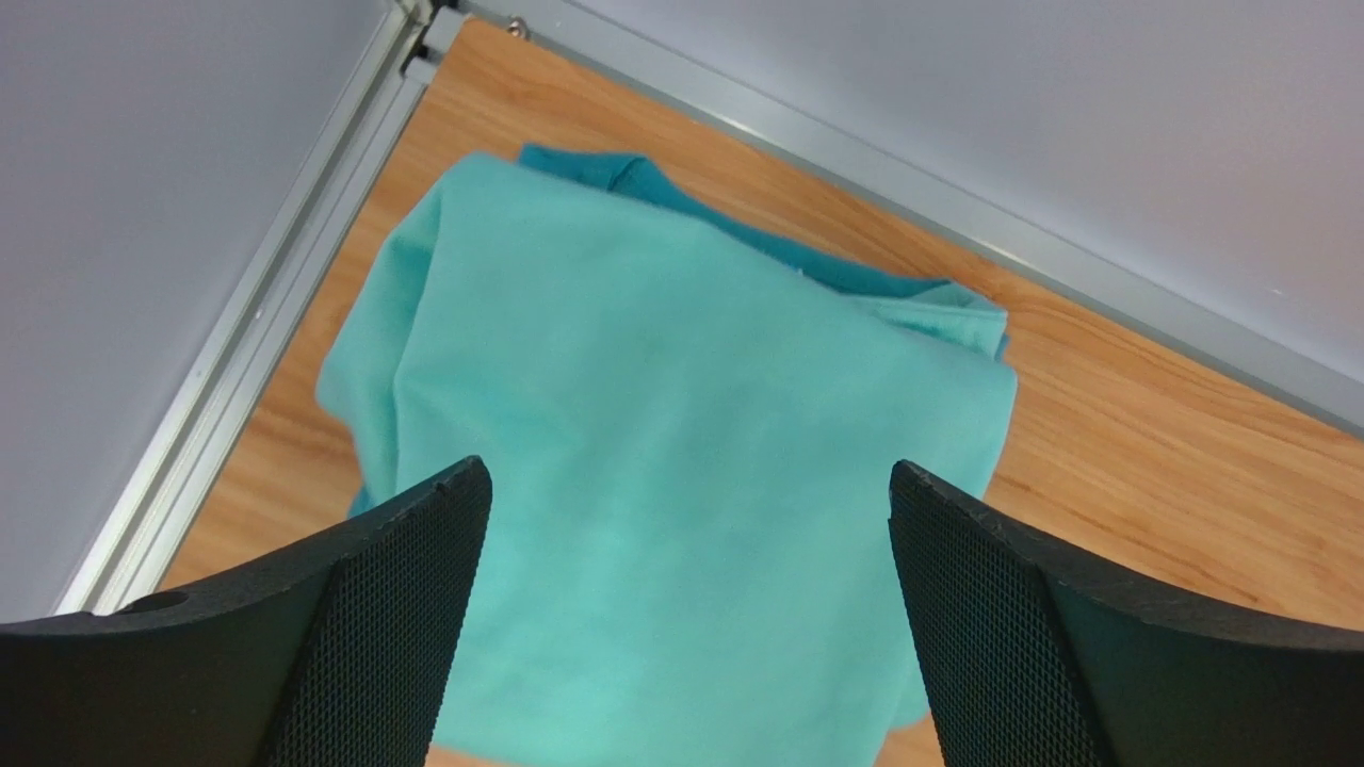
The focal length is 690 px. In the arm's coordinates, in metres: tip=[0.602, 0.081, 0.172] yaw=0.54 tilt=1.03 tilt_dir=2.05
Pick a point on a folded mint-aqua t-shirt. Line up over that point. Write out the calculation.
Folded mint-aqua t-shirt: pixel (642, 401)
Where the gripper would land: (661, 486)
Gap right in the image: about -0.008 m
Gap up in the image: about 0.032 m
Image right, in the arm's axes = (cos(yaw), sin(yaw)) = (cos(0.54), sin(0.54)) = (0.858, 0.514)
Image up, in the arm's axes = (-sin(yaw), cos(yaw)) = (-0.514, 0.858)
Move = gap right * image right + gap up * image up = -0.008 * (0.858, 0.514) + 0.032 * (-0.514, 0.858) = (-0.023, 0.023) m
Goal = tip + move = (0.602, 0.081) + (-0.023, 0.023) = (0.579, 0.104) m
Distance to move = sqrt((-0.023)^2 + 0.023^2) = 0.033 m
Lined up before the move (within 0.02 m)? 0.033 >= 0.02, so no
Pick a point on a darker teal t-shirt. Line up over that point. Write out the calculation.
Darker teal t-shirt: pixel (642, 172)
Where the gripper would land: (661, 486)
Gap right in the image: about -0.009 m
Gap up in the image: about 0.140 m
Image right, in the arm's axes = (cos(yaw), sin(yaw)) = (cos(0.54), sin(0.54)) = (0.858, 0.514)
Image up, in the arm's axes = (-sin(yaw), cos(yaw)) = (-0.514, 0.858)
Move = gap right * image right + gap up * image up = -0.009 * (0.858, 0.514) + 0.140 * (-0.514, 0.858) = (-0.080, 0.115) m
Goal = tip + move = (0.602, 0.081) + (-0.080, 0.115) = (0.522, 0.196) m
Distance to move = sqrt((-0.080)^2 + 0.115^2) = 0.140 m
Lined up before the move (within 0.02 m)? 0.140 >= 0.02, so no
